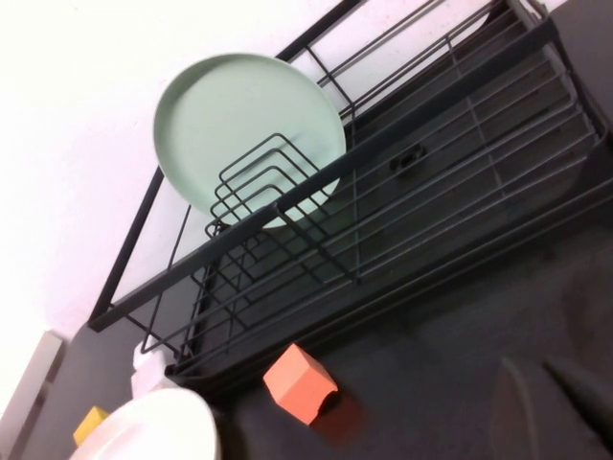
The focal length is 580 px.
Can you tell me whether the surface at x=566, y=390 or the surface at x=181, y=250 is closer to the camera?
the surface at x=566, y=390
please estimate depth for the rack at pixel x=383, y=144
39.2 centimeters
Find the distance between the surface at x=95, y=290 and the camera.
87.1 centimeters
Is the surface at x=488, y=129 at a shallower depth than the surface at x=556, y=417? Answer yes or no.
no
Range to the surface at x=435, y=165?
54.2 centimeters
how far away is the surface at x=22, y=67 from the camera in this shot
65.2 centimeters
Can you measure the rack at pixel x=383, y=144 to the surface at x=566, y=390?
30.8 centimeters
